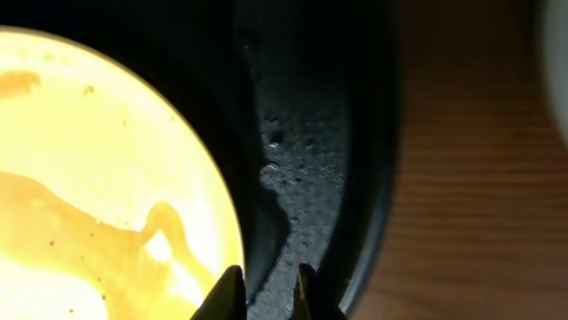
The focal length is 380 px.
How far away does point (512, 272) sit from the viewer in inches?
7.12

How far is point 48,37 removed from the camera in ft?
0.456

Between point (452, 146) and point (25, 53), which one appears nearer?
point (25, 53)

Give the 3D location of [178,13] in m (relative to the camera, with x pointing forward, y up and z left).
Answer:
(0.151, 0.059, 0.043)

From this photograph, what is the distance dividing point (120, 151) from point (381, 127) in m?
0.111

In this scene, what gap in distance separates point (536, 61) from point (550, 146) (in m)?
0.037

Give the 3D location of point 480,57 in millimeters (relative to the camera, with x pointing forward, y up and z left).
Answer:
(160, 42, -80)

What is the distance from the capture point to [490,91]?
16.3 centimetres

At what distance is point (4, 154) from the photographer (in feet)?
0.517

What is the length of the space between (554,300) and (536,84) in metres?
0.102

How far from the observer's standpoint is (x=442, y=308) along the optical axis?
18.4cm

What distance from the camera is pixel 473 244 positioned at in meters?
0.177

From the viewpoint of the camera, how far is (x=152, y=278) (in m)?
0.170

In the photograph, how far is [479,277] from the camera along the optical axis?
181mm

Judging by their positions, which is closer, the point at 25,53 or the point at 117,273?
the point at 25,53

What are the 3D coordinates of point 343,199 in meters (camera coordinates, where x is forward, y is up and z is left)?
(0.169, -0.017, -0.026)

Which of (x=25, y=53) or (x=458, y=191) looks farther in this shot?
(x=458, y=191)

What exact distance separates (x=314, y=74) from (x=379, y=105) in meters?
0.030

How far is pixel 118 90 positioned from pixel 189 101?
2.8 cm

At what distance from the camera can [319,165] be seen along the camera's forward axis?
16.6 centimetres

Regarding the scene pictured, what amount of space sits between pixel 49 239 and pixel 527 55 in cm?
22.0
